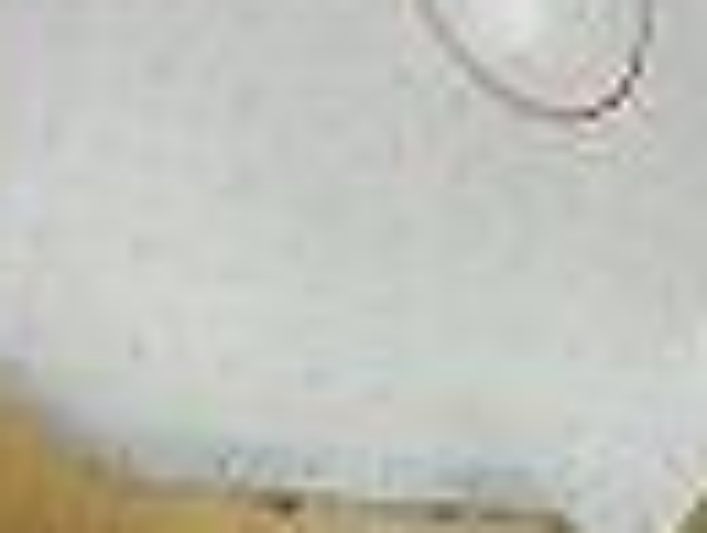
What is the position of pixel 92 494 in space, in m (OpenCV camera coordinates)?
(-0.058, 0.052, 0.224)

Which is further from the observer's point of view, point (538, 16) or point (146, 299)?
point (538, 16)

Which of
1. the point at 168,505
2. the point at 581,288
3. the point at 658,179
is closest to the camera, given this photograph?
the point at 168,505

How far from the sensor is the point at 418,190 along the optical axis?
1.041ft

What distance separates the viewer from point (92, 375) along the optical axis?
245mm

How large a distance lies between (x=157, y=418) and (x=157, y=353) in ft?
0.055

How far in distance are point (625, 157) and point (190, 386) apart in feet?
0.671

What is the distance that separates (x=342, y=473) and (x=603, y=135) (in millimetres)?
176

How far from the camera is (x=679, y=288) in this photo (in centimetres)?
38.1

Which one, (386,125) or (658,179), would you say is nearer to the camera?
(386,125)

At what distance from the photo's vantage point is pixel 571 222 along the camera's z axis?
35.3 centimetres

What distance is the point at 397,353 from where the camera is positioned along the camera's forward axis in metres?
0.297

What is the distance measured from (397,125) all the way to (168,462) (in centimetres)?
13.1

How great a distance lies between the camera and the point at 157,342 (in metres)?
0.256

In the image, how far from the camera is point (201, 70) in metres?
0.283

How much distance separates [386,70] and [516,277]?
0.264 ft

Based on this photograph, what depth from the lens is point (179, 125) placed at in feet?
0.902

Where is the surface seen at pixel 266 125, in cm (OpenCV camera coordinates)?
(-2.4, -4.0, 29.1)

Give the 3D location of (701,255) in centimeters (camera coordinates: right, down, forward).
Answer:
(14.2, -0.5, 39.4)

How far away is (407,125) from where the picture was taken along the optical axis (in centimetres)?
32.0

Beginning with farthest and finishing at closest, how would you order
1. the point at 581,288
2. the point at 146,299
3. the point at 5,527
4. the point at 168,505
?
the point at 581,288, the point at 146,299, the point at 168,505, the point at 5,527

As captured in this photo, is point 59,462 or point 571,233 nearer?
point 59,462

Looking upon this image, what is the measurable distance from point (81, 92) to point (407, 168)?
10.3 centimetres
